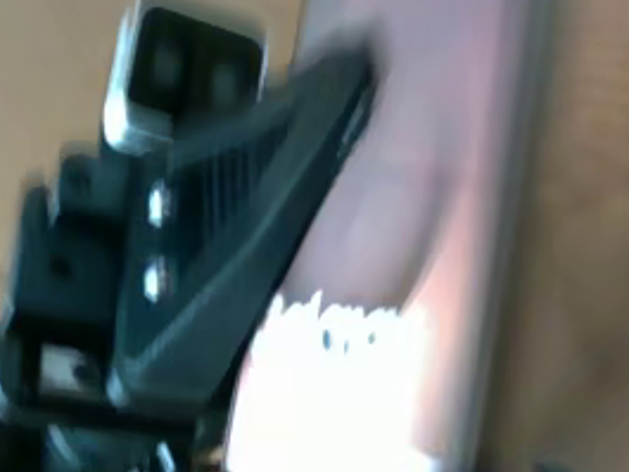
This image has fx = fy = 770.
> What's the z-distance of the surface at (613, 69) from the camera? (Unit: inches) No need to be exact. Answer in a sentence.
The depth of the surface at (613, 69) is 15 in.
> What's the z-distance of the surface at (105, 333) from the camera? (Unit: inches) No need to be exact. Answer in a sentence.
The depth of the surface at (105, 333) is 7 in.
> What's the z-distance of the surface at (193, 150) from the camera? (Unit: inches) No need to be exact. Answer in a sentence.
The depth of the surface at (193, 150) is 6 in.
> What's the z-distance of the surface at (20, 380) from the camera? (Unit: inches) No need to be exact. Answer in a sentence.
The depth of the surface at (20, 380) is 7 in.
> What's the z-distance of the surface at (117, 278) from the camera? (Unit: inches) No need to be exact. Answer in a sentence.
The depth of the surface at (117, 278) is 7 in.
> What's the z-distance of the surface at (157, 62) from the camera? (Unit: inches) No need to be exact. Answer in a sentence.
The depth of the surface at (157, 62) is 9 in.
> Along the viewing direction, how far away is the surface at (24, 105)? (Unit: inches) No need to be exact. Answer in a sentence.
Looking through the camera, the surface at (24, 105) is about 32 in away.
